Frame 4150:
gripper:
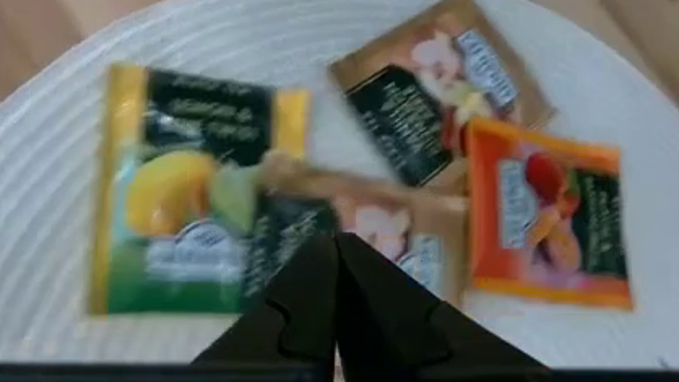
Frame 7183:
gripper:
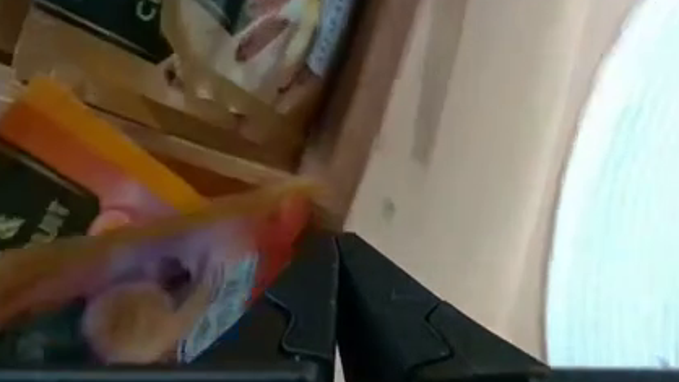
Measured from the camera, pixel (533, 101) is 19.3 centimeters away.
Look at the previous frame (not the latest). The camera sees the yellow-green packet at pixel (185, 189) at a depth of 15.9 centimeters.
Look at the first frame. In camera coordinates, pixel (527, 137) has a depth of 21.3 centimeters.
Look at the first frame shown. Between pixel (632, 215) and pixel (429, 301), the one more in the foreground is pixel (429, 301).
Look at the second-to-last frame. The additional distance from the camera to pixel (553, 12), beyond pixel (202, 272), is 9.2 centimeters.
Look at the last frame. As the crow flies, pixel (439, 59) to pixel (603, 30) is 6.5 centimeters.
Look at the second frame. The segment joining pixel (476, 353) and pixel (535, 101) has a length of 14.9 centimeters.
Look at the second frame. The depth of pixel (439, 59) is 18.2 centimeters.
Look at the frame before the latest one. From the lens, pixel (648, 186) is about 23.7 centimeters away.
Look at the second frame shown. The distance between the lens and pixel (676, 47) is 20.5 centimeters.
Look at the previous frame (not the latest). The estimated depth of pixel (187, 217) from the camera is 15.8 centimeters.
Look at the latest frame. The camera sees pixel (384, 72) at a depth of 17.7 centimeters.
